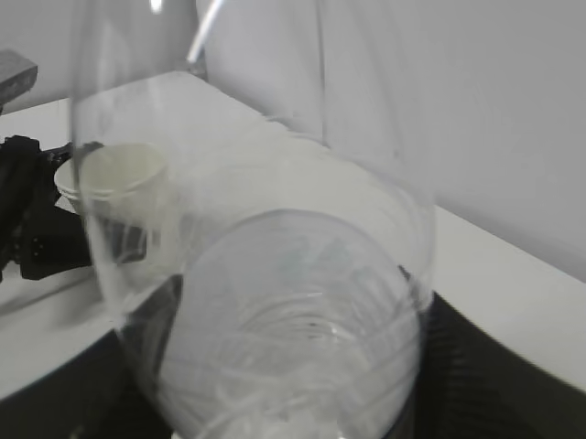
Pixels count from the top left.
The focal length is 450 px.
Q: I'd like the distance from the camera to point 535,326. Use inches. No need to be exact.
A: 11
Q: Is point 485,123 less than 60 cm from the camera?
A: Yes.
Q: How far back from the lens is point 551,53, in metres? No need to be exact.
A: 0.26
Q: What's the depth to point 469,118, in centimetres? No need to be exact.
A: 33
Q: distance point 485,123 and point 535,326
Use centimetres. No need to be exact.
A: 14
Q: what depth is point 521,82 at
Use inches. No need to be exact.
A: 11
